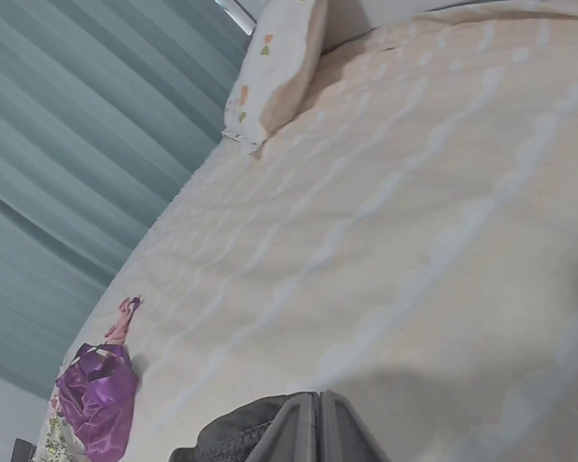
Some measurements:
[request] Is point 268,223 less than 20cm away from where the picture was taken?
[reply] no
